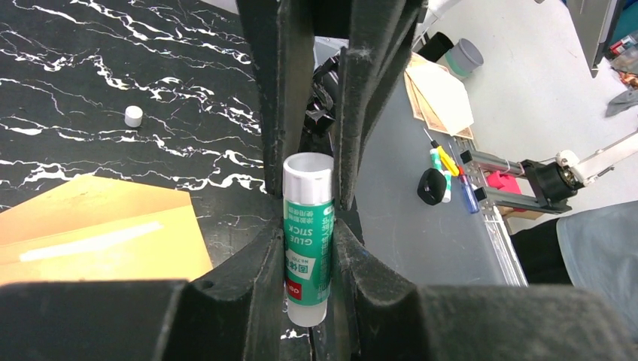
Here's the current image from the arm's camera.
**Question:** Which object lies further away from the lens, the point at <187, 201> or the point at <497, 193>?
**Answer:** the point at <497, 193>

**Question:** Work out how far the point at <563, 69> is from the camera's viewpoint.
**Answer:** 204.6 cm

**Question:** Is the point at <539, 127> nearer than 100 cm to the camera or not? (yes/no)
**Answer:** no

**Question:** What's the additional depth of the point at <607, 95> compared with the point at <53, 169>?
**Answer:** 148.4 cm

